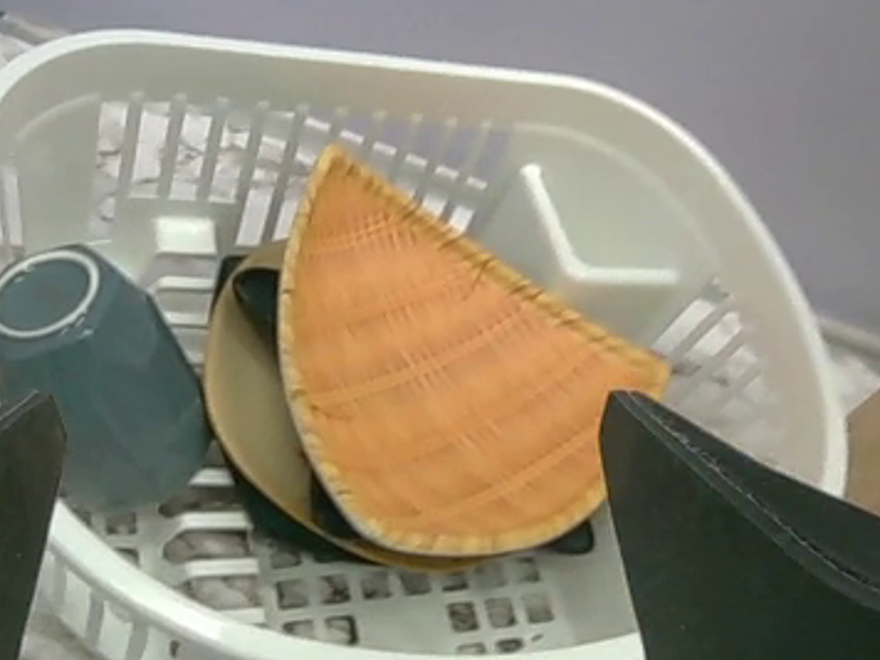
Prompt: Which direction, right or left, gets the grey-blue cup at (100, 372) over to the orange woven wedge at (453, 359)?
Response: right

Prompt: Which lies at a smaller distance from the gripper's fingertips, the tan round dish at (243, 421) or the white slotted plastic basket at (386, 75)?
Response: tan round dish

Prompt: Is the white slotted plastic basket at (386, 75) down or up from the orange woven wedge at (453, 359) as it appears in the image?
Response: up

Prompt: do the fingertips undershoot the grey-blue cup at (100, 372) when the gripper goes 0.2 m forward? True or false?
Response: false

